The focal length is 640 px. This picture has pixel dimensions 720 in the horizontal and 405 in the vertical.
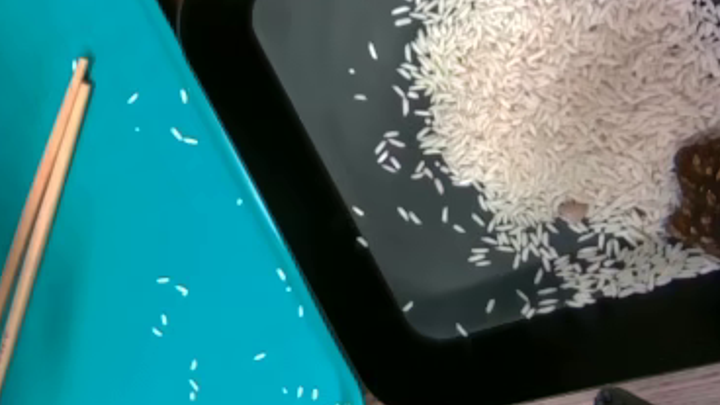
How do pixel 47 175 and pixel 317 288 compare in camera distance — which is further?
pixel 47 175

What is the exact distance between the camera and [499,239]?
0.837 feet

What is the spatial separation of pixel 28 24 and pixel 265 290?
167mm

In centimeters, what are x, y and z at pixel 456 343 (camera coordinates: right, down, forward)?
(4.0, 5.9, 27.7)

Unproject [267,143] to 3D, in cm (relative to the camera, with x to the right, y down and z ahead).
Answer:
(-3.9, -2.4, 26.1)

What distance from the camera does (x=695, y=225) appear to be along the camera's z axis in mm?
221

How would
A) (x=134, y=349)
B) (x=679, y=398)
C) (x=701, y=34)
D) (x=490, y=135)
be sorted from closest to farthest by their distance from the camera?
1. (x=701, y=34)
2. (x=490, y=135)
3. (x=679, y=398)
4. (x=134, y=349)

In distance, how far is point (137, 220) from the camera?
0.979 ft

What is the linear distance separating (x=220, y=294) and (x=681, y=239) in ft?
0.63

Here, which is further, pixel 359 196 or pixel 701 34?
pixel 359 196

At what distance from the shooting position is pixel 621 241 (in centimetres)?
24.3

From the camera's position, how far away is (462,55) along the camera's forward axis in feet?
0.77

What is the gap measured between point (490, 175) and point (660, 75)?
6.4 centimetres

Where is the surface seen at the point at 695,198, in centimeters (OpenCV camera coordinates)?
(10.7, -0.1, 21.9)

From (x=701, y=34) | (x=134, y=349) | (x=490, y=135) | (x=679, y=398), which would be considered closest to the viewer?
(x=701, y=34)

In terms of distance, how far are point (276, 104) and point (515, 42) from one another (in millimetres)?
94

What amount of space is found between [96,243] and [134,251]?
0.02 meters

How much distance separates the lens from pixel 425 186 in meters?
0.26

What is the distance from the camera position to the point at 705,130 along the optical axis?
221mm

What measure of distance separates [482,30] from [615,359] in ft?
0.43

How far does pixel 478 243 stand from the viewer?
0.846ft

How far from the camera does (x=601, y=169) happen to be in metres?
0.23
